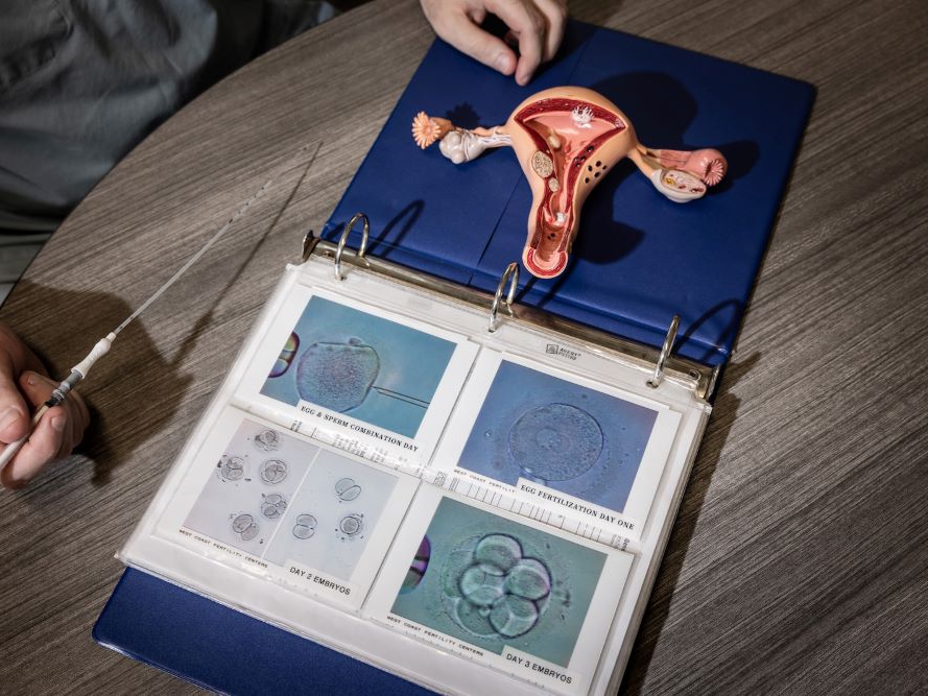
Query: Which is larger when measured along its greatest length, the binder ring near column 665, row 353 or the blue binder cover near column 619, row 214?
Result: blue binder cover
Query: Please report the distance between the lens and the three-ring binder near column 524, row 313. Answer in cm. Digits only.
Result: 73.6
